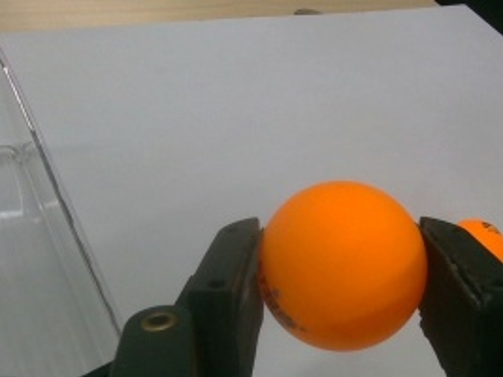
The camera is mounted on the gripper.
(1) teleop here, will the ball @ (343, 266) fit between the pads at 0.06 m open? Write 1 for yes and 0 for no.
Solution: 1
